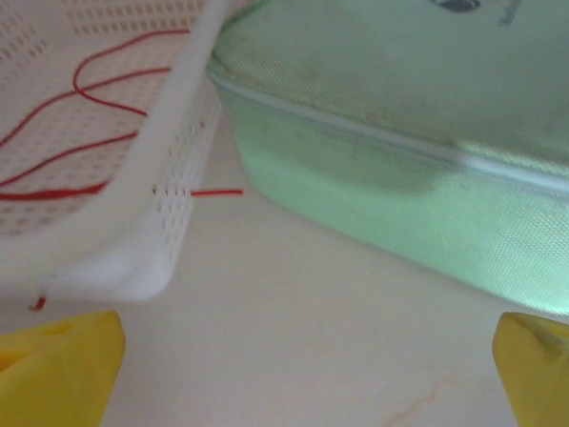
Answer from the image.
1. What is the separation between the fingertips and the mint-green zipped case at 429,160? A rough figure will do.
Approximately 8 centimetres.
